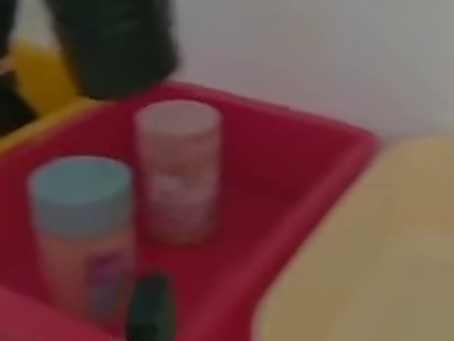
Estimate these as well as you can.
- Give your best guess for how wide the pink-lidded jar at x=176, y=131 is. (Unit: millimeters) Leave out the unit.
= 46
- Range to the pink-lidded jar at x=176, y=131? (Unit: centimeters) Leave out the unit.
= 40.4
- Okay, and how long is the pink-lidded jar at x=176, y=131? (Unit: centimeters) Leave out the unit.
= 8.9
